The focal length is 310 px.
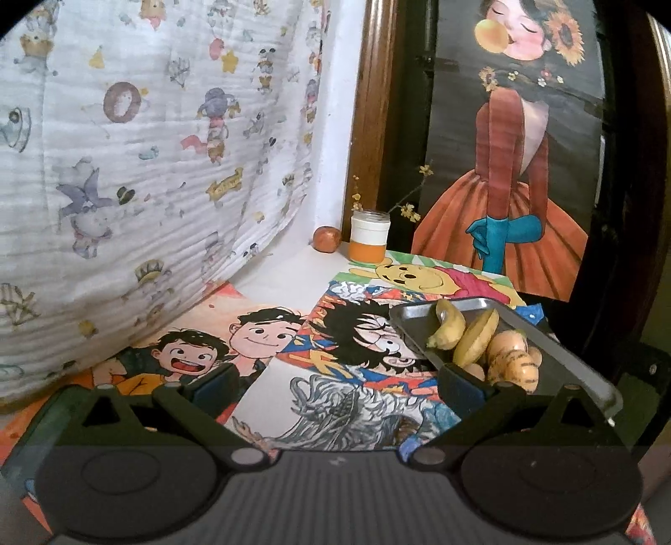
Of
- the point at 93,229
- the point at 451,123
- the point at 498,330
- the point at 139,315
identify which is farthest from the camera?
the point at 451,123

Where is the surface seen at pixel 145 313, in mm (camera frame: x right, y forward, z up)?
(-177, 246, -21)

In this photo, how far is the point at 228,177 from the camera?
1.080ft

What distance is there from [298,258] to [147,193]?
42.2cm

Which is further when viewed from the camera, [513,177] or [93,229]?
[513,177]

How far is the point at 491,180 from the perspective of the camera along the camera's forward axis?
808mm

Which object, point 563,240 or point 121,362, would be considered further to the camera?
point 563,240

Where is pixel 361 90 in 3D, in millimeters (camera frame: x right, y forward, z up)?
(54, 623, 473)

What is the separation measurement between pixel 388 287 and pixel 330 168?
1.205 ft

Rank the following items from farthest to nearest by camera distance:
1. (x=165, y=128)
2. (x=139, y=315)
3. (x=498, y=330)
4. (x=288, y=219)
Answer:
(x=288, y=219), (x=498, y=330), (x=139, y=315), (x=165, y=128)

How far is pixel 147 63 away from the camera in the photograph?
0.164 m

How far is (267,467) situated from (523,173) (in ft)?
3.276

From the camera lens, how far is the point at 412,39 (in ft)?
2.318

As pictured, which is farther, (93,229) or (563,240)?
(563,240)

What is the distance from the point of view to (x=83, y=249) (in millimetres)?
170

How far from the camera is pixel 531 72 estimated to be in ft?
2.121

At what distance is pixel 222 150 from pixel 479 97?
2.674 feet

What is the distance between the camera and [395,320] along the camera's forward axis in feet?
1.319

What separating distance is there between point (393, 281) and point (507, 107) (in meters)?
0.689

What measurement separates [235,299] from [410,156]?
27.52 inches

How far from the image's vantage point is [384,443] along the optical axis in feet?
0.698

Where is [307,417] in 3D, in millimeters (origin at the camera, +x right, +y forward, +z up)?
(-24, 229, -99)

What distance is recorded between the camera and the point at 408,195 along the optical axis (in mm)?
891
